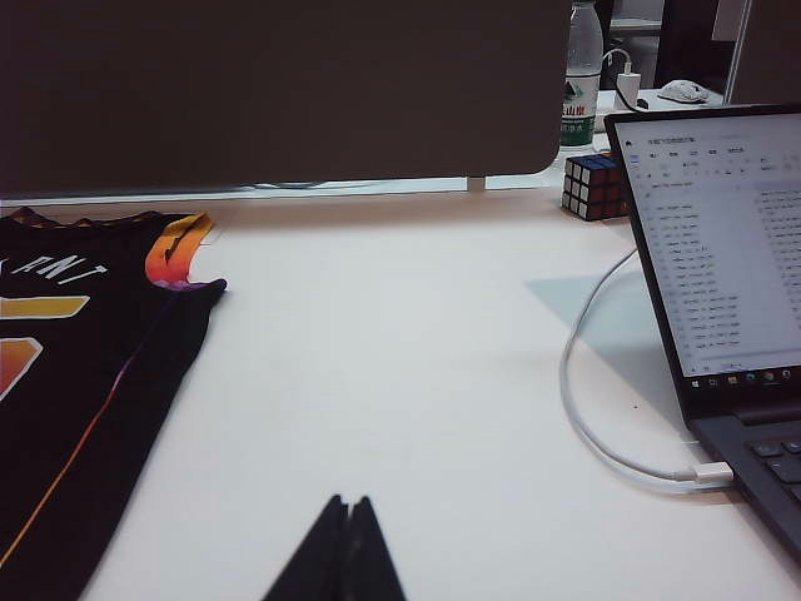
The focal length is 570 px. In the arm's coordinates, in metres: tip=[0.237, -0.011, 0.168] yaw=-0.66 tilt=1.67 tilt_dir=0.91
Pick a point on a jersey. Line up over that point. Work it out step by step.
Jersey: at (75, 415)
Where the gripper would land: below the image
Error right in the image: about -0.204 m
Error up in the image: about 0.212 m
Image right, in the arm's axes = (cos(yaw), sin(yaw)) = (cos(-0.66), sin(-0.66)) = (0.790, -0.613)
Image up, in the arm's axes = (-sin(yaw), cos(yaw)) = (0.613, 0.790)
Move = error right * image right + error up * image up = -0.204 * (0.790, -0.613) + 0.212 * (0.613, 0.790) = (-0.031, 0.293) m
Target = tip + move = (0.237, -0.011) + (-0.031, 0.293) = (0.206, 0.282) m
Length of the move = sqrt((-0.031)^2 + 0.293^2) = 0.295 m
Already lined up (within 0.02 m)? 0.295 >= 0.02, so no
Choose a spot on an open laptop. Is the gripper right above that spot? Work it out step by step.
Open laptop: at (726, 251)
Where the gripper would land: below the image
Error right in the image: about 0.208 m
Error up in the image: about 0.283 m
Image right, in the arm's axes = (cos(yaw), sin(yaw)) = (cos(-0.66), sin(-0.66)) = (0.790, -0.613)
Image up, in the arm's axes = (-sin(yaw), cos(yaw)) = (0.613, 0.790)
Move = error right * image right + error up * image up = 0.208 * (0.790, -0.613) + 0.283 * (0.613, 0.790) = (0.338, 0.096) m
Target = tip + move = (0.237, -0.011) + (0.338, 0.096) = (0.575, 0.085) m
Length of the move = sqrt(0.338^2 + 0.096^2) = 0.351 m
Lined up (within 0.02 m)? 0.351 >= 0.02, so no
